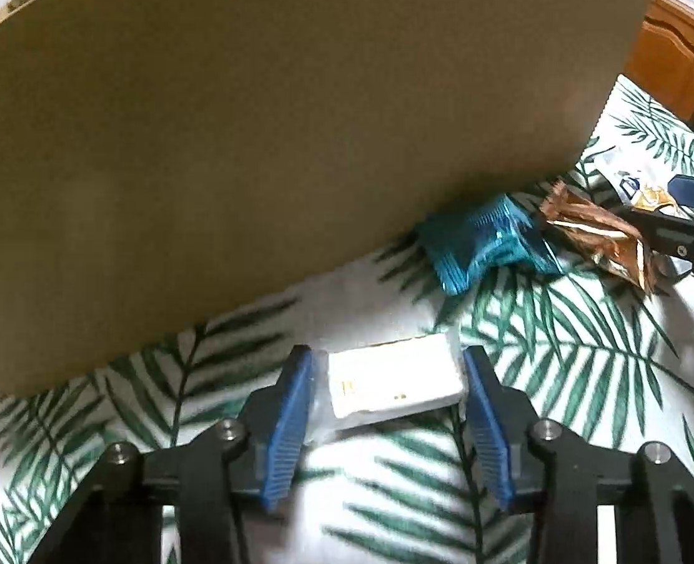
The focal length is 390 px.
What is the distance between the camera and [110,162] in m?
0.07

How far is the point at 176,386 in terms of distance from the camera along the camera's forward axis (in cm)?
12.8

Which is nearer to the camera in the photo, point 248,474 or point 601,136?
point 248,474

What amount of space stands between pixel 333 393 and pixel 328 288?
0.05 m

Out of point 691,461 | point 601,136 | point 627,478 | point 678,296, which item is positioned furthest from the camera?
point 601,136

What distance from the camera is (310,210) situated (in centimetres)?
11.4

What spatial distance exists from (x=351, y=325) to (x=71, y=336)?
0.337ft

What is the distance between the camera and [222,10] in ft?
0.18

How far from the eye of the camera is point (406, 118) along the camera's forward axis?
9.8 centimetres

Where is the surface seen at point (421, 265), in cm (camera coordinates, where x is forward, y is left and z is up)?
(15.0, -2.9, 0.7)

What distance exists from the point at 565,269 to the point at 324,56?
0.426 feet

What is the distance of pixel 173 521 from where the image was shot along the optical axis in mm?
102

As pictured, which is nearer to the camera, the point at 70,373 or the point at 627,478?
the point at 627,478

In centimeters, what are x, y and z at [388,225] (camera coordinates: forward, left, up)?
(14.0, -1.5, 2.1)

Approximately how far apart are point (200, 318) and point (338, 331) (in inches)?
2.05

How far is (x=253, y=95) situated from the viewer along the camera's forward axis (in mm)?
73

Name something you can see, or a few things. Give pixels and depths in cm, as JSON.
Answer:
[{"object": "crinkled blue foil wrapper", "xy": [482, 242], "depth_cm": 12.6}, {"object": "small white rectangular snack packet", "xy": [395, 386], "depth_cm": 10.9}, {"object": "palm-leaf printed bedspread", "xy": [551, 355], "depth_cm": 12.6}, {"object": "tall brown cardboard box", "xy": [270, 105], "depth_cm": 7.7}]

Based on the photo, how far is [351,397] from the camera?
109 mm
